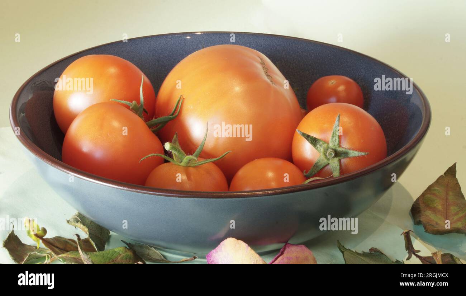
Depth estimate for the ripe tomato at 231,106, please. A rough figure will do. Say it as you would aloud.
Fifty-one centimetres.
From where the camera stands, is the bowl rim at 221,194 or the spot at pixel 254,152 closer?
The bowl rim at 221,194.
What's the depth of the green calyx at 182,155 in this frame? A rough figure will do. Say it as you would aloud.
Forty-seven centimetres.
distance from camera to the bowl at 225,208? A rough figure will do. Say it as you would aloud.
Forty-two centimetres.
